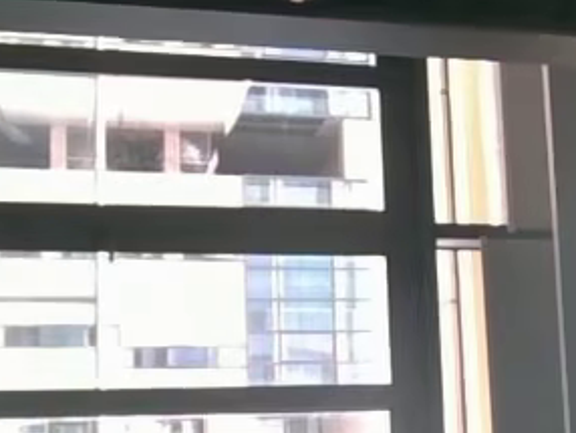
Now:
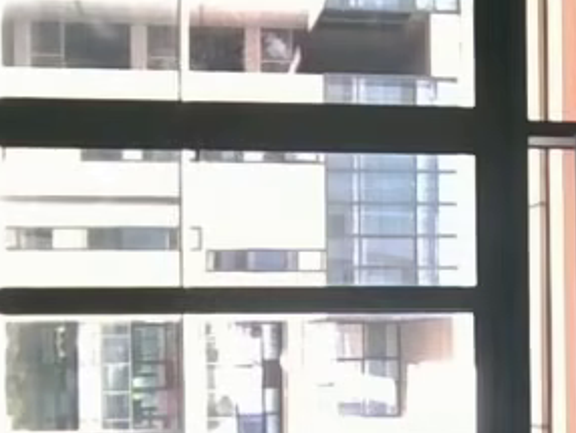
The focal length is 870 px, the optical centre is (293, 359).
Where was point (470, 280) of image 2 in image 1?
[386, 378]
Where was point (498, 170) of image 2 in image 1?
[409, 270]
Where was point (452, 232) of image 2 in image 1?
[368, 328]
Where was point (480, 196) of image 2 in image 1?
[392, 295]
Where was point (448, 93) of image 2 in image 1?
[360, 195]
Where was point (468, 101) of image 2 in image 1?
[377, 205]
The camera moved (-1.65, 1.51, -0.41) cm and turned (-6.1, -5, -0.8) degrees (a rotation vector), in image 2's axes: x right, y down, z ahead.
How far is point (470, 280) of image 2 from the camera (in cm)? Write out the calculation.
Match in image 1: (386, 378)
Lens distortion: small
Corrected for the turn = (386, 378) rotated by (6.1, 5, 0.8) degrees = (465, 287)
Disparity in y = 287 - 280 = 7 px, too small to triangulate
Estimated depth ≈ 263.6 cm
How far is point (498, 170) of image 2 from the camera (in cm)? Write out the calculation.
Match in image 1: (409, 270)
Lens distortion: small
Corrected for the turn = (409, 270) rotated by (6.1, 5, 0.8) degrees = (492, 175)
Disparity in x = 492 - 498 = -6 px, too small to triangulate
Estimated depth ≈ 261.6 cm
